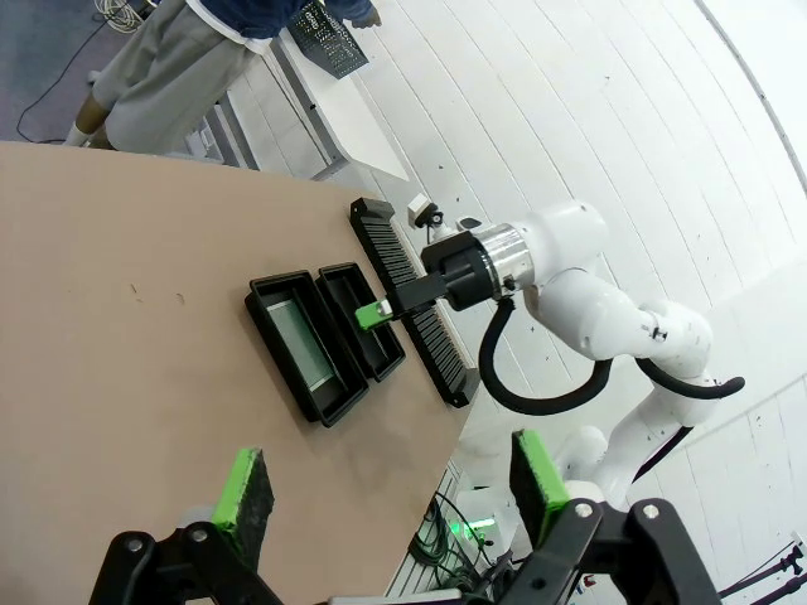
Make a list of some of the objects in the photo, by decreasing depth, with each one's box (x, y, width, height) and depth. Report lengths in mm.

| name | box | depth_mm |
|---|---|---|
| black slotted rack | [351, 198, 128, 209] | 959 |
| black plastic tray | [316, 263, 89, 119] | 755 |
| black plastic tray | [245, 271, 123, 155] | 565 |

